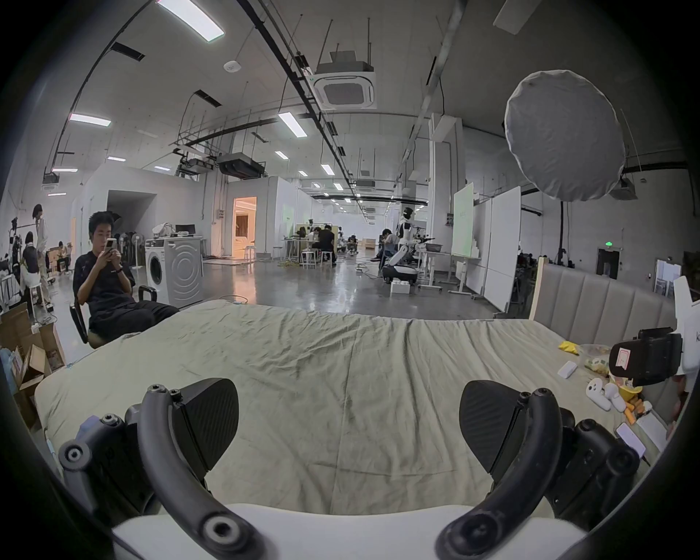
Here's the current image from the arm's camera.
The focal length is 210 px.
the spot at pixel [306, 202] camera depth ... 7.30 m
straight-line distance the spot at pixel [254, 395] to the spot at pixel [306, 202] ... 7.72 m
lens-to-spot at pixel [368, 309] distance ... 2.70 m
